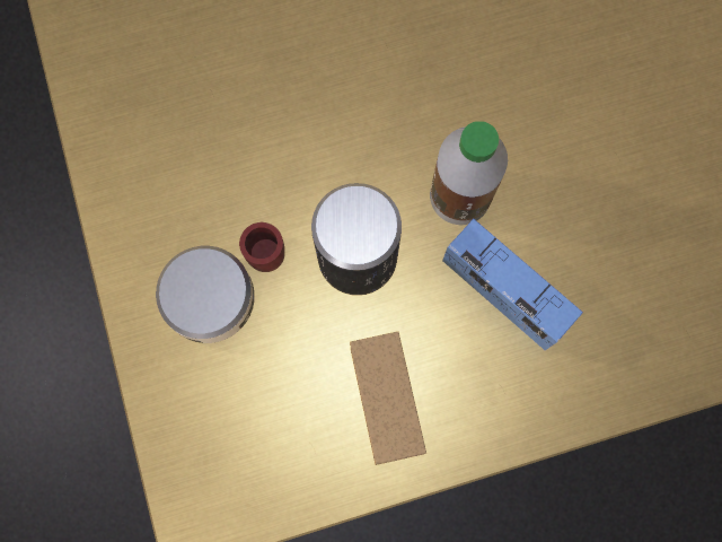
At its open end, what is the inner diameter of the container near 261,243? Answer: ~29 mm.
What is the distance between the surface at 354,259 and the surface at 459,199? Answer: ~115 mm.
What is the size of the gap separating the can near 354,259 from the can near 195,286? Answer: ~63 mm.
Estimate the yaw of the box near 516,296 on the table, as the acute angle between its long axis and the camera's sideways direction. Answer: ~43 deg.
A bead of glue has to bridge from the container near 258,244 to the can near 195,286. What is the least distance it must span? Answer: ~5 mm.
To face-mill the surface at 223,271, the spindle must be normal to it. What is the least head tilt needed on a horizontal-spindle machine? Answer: ~90 deg.
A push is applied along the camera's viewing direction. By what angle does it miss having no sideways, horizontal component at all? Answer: ~13 deg.
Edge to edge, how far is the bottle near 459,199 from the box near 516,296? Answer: ~9 mm.
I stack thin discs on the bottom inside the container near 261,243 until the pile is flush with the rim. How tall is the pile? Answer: ~36 mm.
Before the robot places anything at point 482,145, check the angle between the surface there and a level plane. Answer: ~0 deg.
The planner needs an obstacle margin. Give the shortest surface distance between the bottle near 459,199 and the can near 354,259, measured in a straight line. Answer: ~49 mm.
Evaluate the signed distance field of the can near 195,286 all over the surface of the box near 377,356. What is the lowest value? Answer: ~98 mm.
